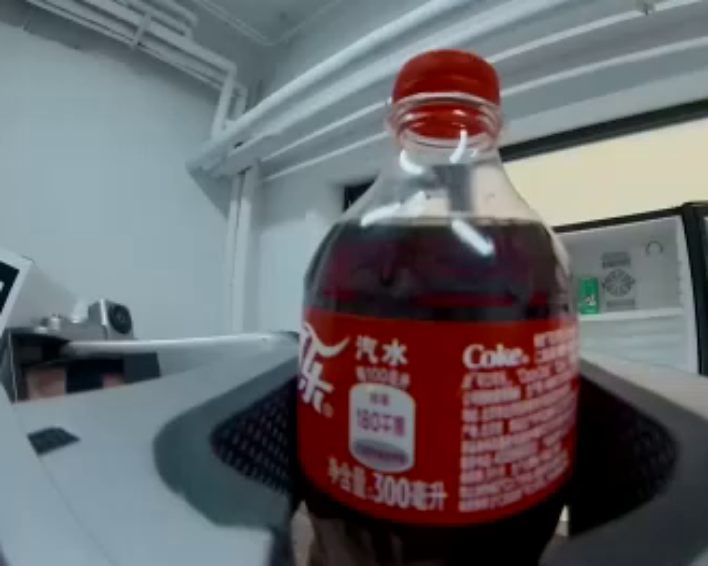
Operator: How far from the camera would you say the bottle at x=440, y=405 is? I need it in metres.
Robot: About 0.068 metres.
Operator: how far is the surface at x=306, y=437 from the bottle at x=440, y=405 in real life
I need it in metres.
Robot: About 0.041 metres.
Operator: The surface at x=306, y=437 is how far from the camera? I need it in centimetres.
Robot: About 9.1 centimetres.
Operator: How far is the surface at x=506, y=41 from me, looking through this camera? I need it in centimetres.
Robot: About 89.7 centimetres.
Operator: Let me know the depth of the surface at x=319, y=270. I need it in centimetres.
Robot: About 8.6 centimetres.
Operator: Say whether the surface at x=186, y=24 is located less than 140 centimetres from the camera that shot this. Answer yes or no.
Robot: No.
